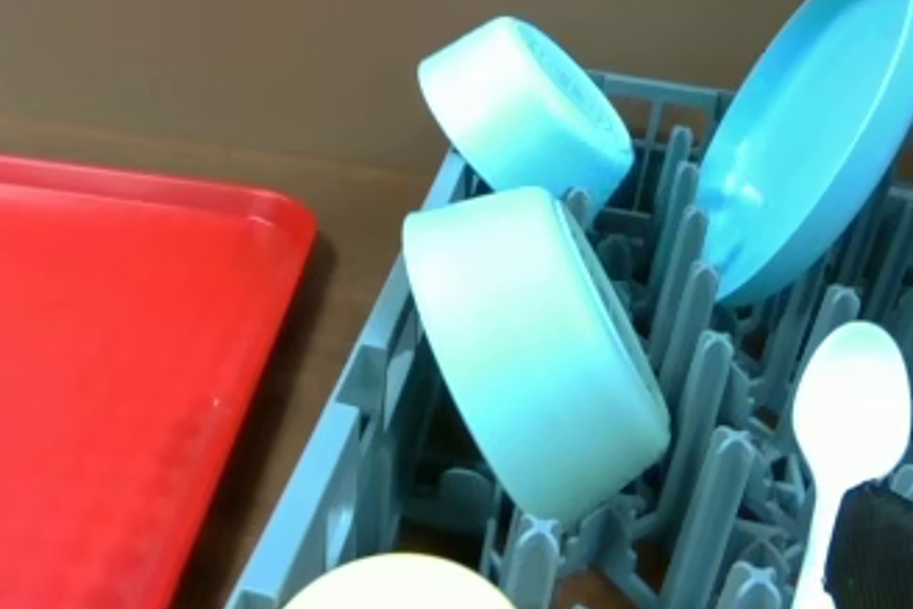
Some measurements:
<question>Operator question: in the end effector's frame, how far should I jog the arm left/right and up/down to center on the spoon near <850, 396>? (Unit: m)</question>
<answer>Right by 0.14 m; down by 0.11 m.</answer>
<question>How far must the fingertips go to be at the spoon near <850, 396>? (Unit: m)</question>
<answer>~0.24 m.</answer>
